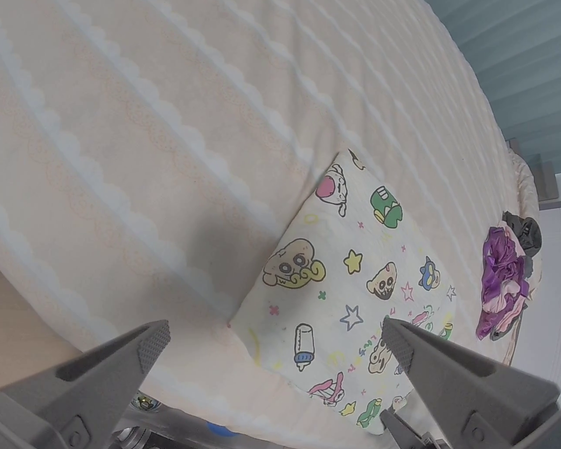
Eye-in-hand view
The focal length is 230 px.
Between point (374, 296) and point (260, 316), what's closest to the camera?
point (260, 316)
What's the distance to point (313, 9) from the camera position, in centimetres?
about 25.7 centimetres
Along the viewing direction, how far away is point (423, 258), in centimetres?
about 25.3 centimetres
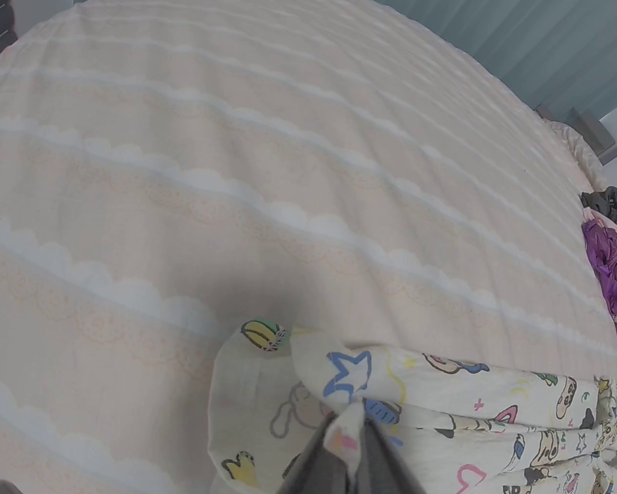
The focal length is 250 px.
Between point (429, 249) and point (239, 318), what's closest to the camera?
point (239, 318)
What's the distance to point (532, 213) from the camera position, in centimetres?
about 27.6 centimetres
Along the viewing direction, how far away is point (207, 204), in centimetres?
about 14.4 centimetres
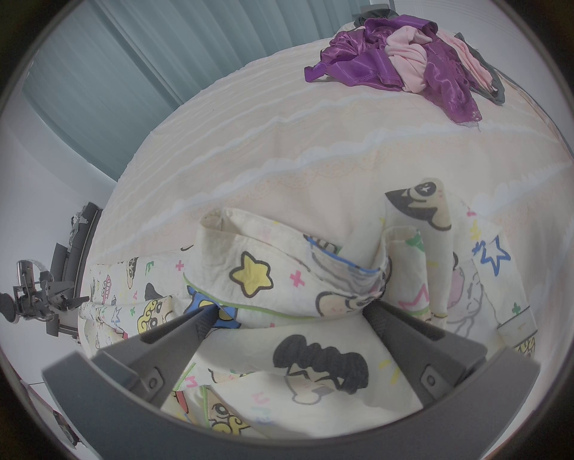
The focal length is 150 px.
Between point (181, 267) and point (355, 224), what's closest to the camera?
point (355, 224)
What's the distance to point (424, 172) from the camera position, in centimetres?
about 7.8 centimetres
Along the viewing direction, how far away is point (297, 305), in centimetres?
about 6.5 centimetres
